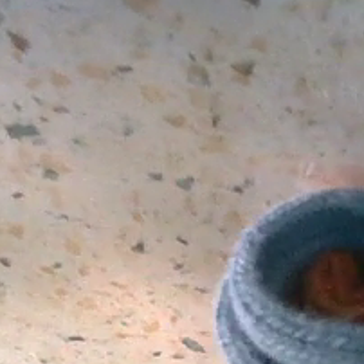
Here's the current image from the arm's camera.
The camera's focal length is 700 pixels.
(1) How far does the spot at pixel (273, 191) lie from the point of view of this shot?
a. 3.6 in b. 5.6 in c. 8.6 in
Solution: a. 3.6 in
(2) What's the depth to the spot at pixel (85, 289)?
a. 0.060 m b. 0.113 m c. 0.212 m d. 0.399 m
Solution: b. 0.113 m
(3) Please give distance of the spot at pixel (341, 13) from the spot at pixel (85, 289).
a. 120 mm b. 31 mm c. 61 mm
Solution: c. 61 mm
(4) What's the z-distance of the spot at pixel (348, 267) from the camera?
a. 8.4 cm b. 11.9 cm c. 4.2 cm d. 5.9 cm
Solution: a. 8.4 cm
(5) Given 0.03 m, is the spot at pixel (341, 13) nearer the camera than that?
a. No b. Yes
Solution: a. No
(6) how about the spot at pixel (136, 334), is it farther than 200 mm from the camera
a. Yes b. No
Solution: b. No
